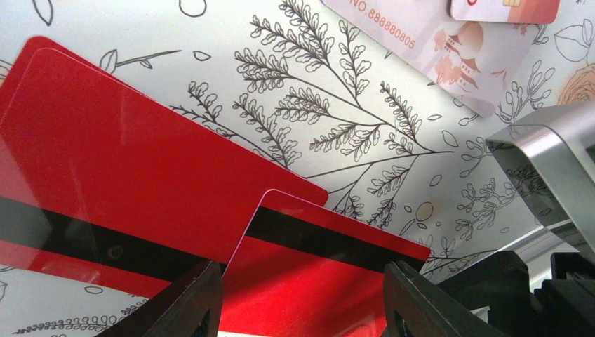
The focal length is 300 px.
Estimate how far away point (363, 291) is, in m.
0.126
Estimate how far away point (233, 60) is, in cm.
8.1
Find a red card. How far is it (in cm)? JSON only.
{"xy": [118, 168], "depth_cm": 7.8}
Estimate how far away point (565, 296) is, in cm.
10.0
